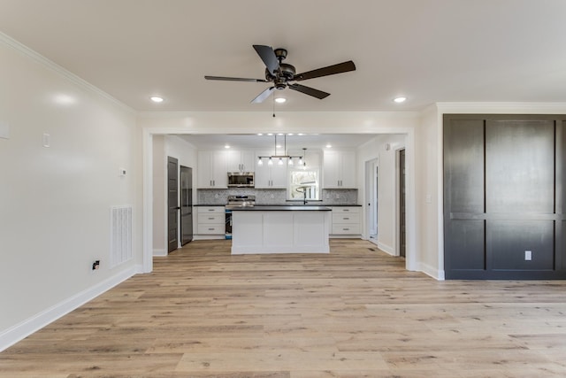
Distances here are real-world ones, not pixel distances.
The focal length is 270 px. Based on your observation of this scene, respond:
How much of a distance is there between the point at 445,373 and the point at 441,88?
2.92m

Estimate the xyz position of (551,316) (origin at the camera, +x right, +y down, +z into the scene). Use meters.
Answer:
(2.64, 1.25, 2.62)

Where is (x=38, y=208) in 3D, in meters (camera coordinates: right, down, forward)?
(-2.19, 0.17, 2.39)

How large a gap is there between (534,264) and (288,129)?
3.94 metres

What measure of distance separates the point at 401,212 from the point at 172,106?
14.1 ft

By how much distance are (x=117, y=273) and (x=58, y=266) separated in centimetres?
104

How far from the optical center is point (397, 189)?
5012mm

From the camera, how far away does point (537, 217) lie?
144 inches

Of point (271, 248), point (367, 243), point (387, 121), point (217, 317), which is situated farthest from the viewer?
point (367, 243)

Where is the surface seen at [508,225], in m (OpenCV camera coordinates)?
(3.11, 0.50, 3.68)

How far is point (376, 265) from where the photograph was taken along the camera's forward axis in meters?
4.46

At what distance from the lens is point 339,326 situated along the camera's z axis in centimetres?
243

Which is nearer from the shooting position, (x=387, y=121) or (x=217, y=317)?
(x=217, y=317)

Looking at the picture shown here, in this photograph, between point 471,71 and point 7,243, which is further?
point 471,71

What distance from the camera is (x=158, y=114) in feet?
13.4

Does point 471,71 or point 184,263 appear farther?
point 184,263

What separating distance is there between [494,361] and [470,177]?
98.9 inches

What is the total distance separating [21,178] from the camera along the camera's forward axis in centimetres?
224

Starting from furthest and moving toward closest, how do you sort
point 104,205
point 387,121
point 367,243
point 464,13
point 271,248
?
1. point 367,243
2. point 271,248
3. point 387,121
4. point 104,205
5. point 464,13

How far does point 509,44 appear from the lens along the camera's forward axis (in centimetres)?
219

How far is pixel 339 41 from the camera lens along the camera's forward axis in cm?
216

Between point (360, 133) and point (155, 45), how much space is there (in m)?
2.99

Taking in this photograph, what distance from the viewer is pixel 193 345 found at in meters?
2.14
